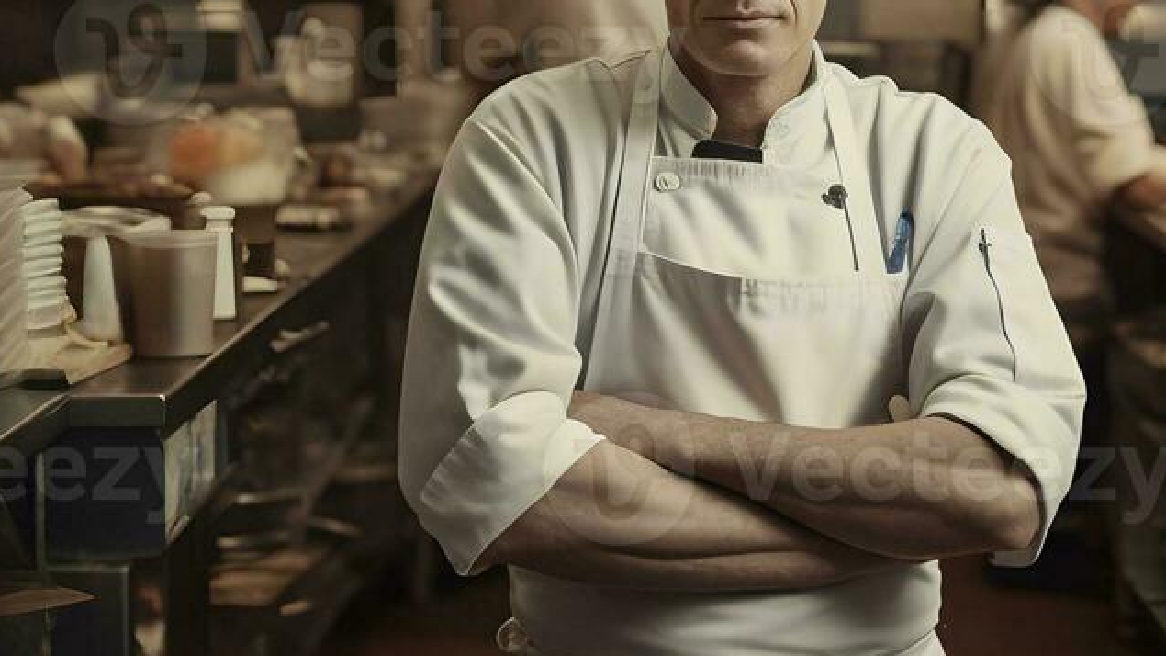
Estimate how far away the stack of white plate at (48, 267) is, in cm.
364.3
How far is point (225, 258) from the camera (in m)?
4.145
